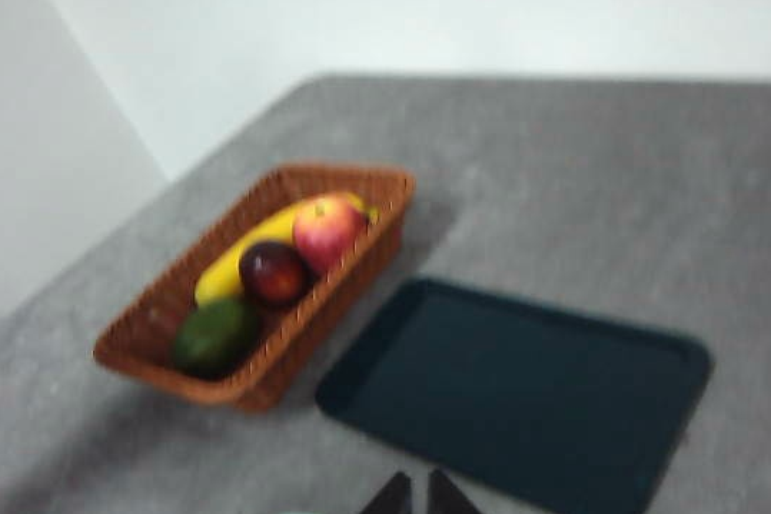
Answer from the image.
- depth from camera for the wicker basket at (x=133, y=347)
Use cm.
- Roughly 58.9 centimetres.
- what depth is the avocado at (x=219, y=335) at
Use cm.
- Roughly 54.9 centimetres.
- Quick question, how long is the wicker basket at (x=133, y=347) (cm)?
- Roughly 28.8 centimetres.
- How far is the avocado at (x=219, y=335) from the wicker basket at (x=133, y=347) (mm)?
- Roughly 99 millimetres.
